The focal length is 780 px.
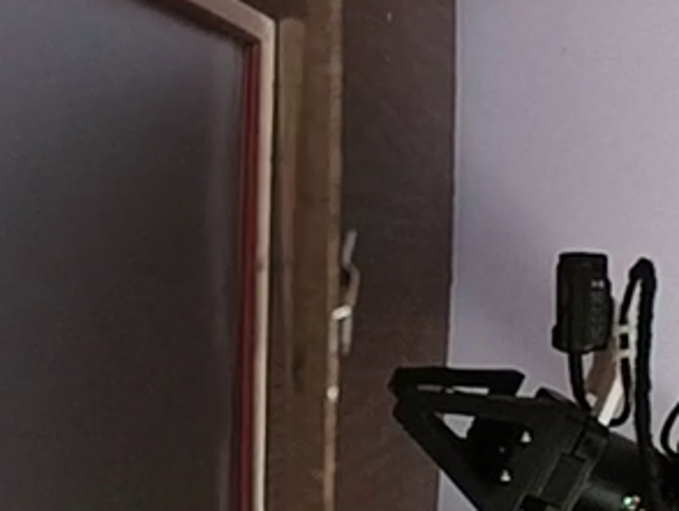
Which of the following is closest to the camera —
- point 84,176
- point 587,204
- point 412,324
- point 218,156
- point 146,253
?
point 84,176

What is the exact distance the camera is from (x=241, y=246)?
15.51 inches

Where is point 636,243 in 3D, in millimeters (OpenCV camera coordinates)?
(316, -11, 788)

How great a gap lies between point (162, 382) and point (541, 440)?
0.177m

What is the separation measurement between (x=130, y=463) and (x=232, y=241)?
125 millimetres

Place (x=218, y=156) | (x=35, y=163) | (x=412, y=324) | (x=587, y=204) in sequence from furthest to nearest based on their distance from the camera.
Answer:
(x=587, y=204) > (x=412, y=324) > (x=218, y=156) > (x=35, y=163)

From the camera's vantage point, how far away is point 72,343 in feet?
0.900

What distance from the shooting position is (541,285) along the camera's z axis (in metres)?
0.821

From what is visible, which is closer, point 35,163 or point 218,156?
point 35,163

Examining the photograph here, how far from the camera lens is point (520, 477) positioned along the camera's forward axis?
0.352 meters

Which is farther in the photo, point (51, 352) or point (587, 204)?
point (587, 204)

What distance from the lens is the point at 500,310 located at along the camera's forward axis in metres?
0.836

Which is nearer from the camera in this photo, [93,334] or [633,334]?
[93,334]

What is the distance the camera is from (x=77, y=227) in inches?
10.83

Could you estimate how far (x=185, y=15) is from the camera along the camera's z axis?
337 mm

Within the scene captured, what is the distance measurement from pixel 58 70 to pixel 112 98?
3.3cm

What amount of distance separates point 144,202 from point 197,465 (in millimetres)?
130

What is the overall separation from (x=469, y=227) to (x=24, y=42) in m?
0.661

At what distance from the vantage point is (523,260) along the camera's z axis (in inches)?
32.67

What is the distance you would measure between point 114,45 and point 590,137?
0.636 meters

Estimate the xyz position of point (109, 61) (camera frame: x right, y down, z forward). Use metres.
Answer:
(-0.090, -0.076, 0.288)

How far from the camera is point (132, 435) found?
31.1cm

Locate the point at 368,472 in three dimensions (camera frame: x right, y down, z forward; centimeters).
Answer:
(2.3, 16.8, 58.7)
